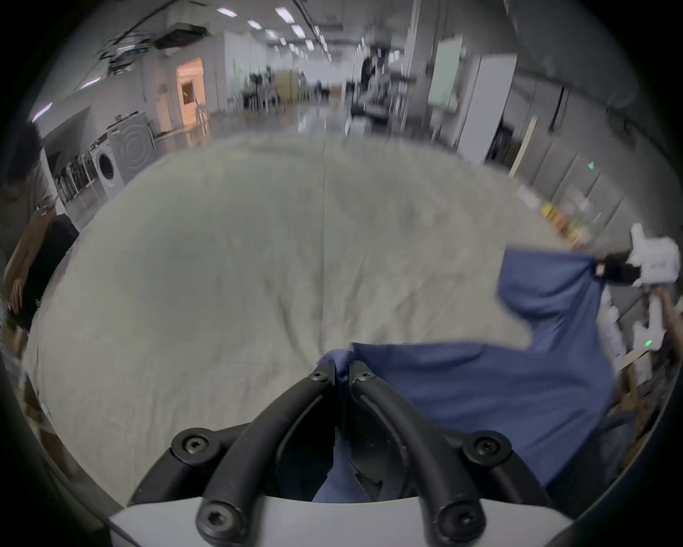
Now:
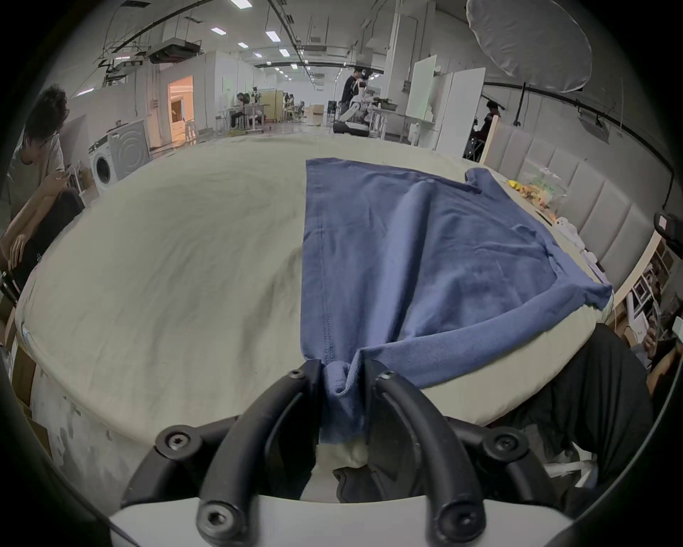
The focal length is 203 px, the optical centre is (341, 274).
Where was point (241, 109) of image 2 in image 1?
[253, 91]
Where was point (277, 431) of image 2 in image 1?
on the gripper
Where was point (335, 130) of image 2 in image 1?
[353, 113]
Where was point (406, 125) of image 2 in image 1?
[428, 112]
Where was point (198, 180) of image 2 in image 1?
[167, 241]
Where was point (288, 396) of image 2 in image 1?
on the gripper
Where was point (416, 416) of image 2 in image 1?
on the gripper
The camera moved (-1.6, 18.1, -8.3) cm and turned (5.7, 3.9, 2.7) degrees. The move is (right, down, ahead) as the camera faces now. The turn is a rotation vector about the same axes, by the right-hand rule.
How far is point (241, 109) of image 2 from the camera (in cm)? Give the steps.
In image 1: (253, 91)
Lens distortion: too large to triangulate
Depth by eye ≈ 408.6 cm
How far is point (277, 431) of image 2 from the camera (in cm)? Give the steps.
In image 1: it moves with the camera, so can't triangulate
Depth by eye ≈ 5.3 cm
